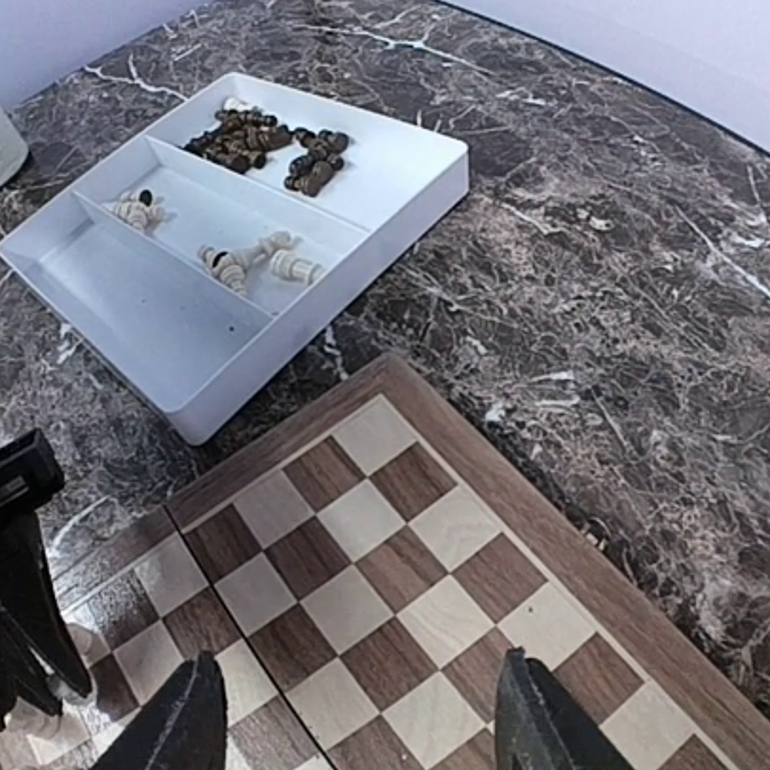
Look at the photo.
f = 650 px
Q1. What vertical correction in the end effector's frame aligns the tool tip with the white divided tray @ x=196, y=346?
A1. down 0.076 m

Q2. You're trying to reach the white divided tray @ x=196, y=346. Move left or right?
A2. left

